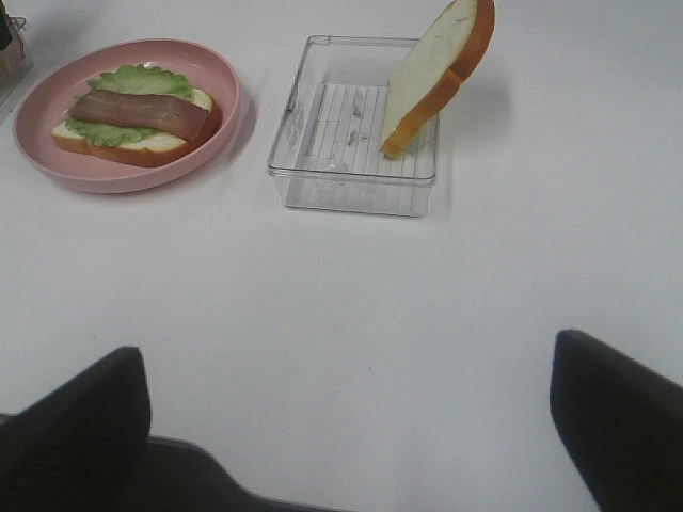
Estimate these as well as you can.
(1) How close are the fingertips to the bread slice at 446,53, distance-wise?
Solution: Approx. 35.4 cm
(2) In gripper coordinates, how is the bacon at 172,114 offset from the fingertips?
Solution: 14.1 cm left, 0.4 cm up and 38.0 cm forward
